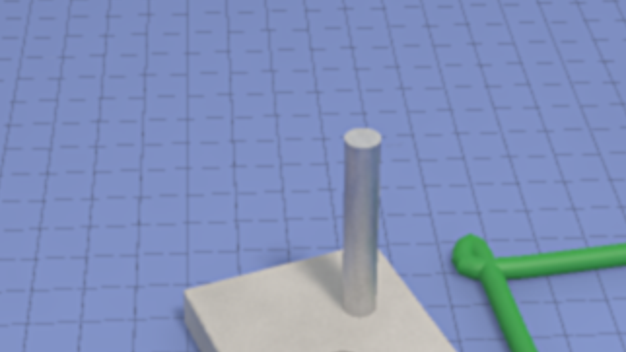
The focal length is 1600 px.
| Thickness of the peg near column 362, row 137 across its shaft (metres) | 0.009 |
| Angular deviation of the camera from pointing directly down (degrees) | 56 |
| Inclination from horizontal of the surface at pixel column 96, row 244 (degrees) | 0 |
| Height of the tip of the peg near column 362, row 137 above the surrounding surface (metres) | 0.054 |
